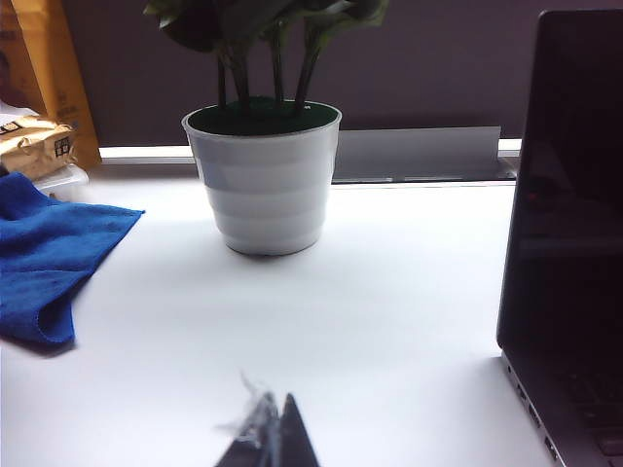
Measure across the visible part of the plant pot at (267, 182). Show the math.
Physical size ≈ 12.4 cm
Opposite edges: (204, 184), (331, 178)
Apparent size = √((331 - 204)² + (184 - 178)²) = 127 px
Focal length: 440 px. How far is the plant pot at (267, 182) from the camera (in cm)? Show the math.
Depth = focal length × physical size / apparent size = 440 × 12.4 / 127 = 43.0 cm
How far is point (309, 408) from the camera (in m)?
0.283
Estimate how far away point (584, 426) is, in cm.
24.8
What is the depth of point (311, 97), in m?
0.702
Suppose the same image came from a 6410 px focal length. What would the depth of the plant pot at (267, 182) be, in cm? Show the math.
Depth = focal length × physical size / apparent size = 6410 × 12.4 / 127 = 625.9 cm
